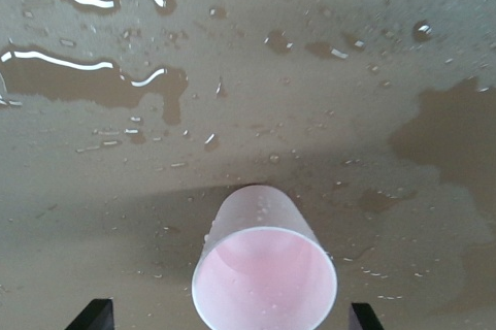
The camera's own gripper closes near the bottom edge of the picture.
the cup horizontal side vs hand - Right
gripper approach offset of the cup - 13 cm
